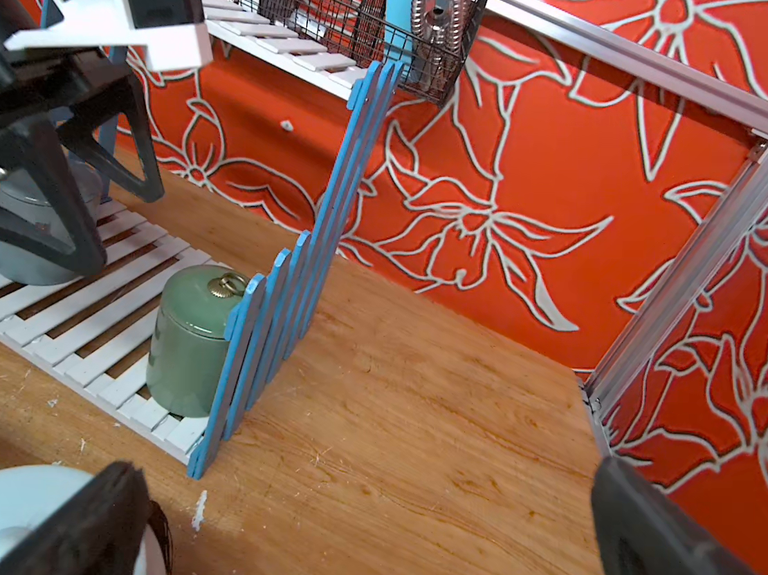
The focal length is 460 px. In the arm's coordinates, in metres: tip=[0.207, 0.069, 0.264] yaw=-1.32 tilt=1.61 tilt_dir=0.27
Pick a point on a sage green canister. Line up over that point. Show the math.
Sage green canister: pixel (193, 347)
Going straight down, the gripper lands: below the image
Gap right in the image: about -0.073 m
Gap up in the image: about 0.209 m
Image right, in the arm's axes = (cos(yaw), sin(yaw)) = (cos(-1.32), sin(-1.32)) = (0.248, -0.969)
Image up, in the arm's axes = (-sin(yaw), cos(yaw)) = (0.969, 0.248)
Move = gap right * image right + gap up * image up = -0.073 * (0.248, -0.969) + 0.209 * (0.969, 0.248) = (0.184, 0.123) m
New position = tip + move = (0.207, 0.069) + (0.184, 0.123) = (0.391, 0.192) m
Length of the move = sqrt(0.184^2 + 0.123^2) = 0.221 m
Lined up to begin with (within 0.02 m)? 0.221 >= 0.02, so no
